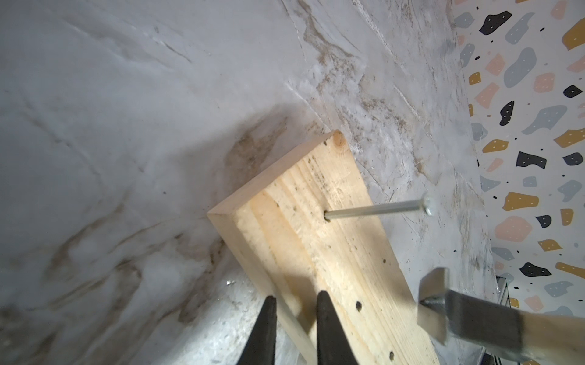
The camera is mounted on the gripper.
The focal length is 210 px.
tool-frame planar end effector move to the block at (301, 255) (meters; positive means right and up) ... 0.006, 0.023
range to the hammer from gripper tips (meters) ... 0.136
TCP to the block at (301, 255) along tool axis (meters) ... 0.007
